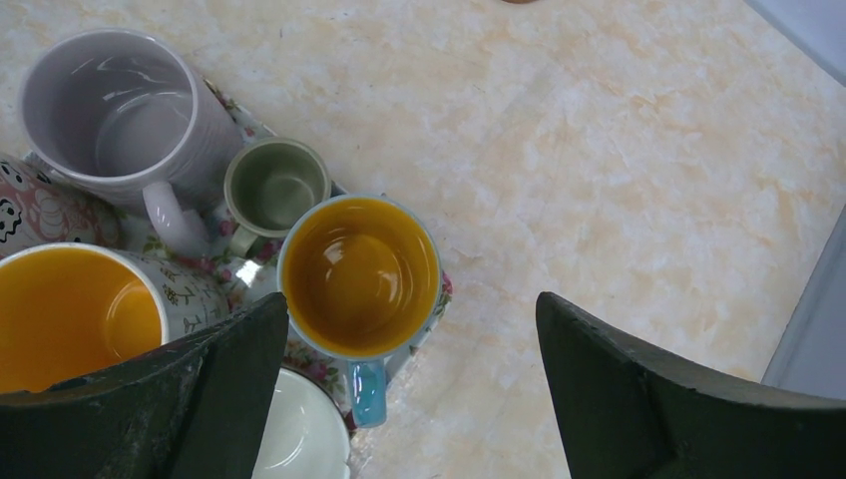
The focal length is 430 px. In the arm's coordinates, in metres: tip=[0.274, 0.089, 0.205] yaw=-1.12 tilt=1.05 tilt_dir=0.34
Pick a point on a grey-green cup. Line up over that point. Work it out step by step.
Grey-green cup: at (277, 182)
Where the gripper would land: (370, 310)
Offset right in the image ~ -0.070 m
Offset up in the image ~ 0.093 m
Image right, in the arm's axes = (cos(yaw), sin(yaw)) = (cos(-1.12), sin(-1.12)) = (0.436, -0.900)
Image up, in the arm's axes = (-sin(yaw), cos(yaw)) = (0.900, 0.436)
Move = offset right * image right + offset up * image up = -0.070 * (0.436, -0.900) + 0.093 * (0.900, 0.436) = (0.053, 0.104) m
New position = tip + move = (0.274, 0.089) + (0.053, 0.104) = (0.327, 0.193) m
Distance to move = sqrt(0.053**2 + 0.104**2) = 0.117 m
Lined up before the move (within 0.02 m)? 0.117 >= 0.02, so no
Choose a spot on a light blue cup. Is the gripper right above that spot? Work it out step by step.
Light blue cup: at (365, 378)
Where the gripper would land: (370, 310)
Offset right in the image ~ -0.009 m
Offset up in the image ~ -0.035 m
Image right, in the arm's axes = (cos(yaw), sin(yaw)) = (cos(-1.12), sin(-1.12)) = (0.436, -0.900)
Image up, in the arm's axes = (-sin(yaw), cos(yaw)) = (0.900, 0.436)
Move = offset right * image right + offset up * image up = -0.009 * (0.436, -0.900) + (-0.035) * (0.900, 0.436) = (-0.035, -0.007) m
New position = tip + move = (0.274, 0.089) + (-0.035, -0.007) = (0.239, 0.082) m
Distance to move = sqrt((-0.035)**2 + (-0.007)**2) = 0.036 m
Lined up (within 0.02 m)? 0.036 >= 0.02, so no
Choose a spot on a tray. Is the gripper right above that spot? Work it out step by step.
Tray: at (244, 276)
Where the gripper would land: (370, 310)
Offset right in the image ~ -0.092 m
Offset up in the image ~ 0.024 m
Image right, in the arm's axes = (cos(yaw), sin(yaw)) = (cos(-1.12), sin(-1.12)) = (0.436, -0.900)
Image up, in the arm's axes = (-sin(yaw), cos(yaw)) = (0.900, 0.436)
Move = offset right * image right + offset up * image up = -0.092 * (0.436, -0.900) + 0.024 * (0.900, 0.436) = (-0.019, 0.093) m
New position = tip + move = (0.274, 0.089) + (-0.019, 0.093) = (0.255, 0.182) m
Distance to move = sqrt((-0.019)**2 + 0.093**2) = 0.095 m
Lined up (within 0.02 m)? 0.095 >= 0.02, so no
